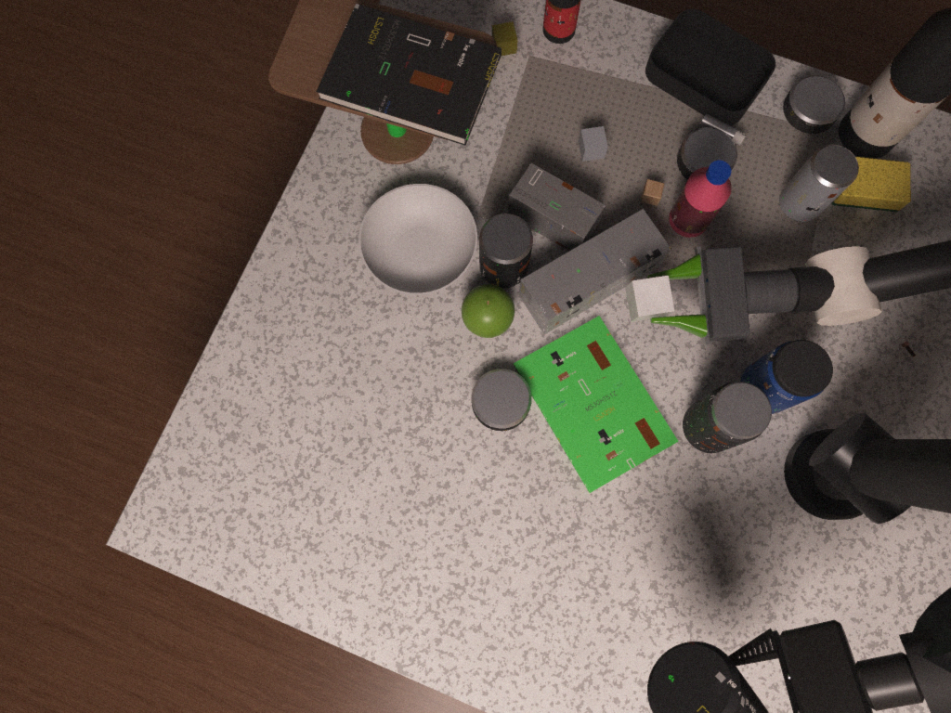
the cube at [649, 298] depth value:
98.0cm
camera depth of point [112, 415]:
180.0cm
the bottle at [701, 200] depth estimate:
103.4cm
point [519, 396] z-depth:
105.4cm
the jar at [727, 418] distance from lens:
92.9cm
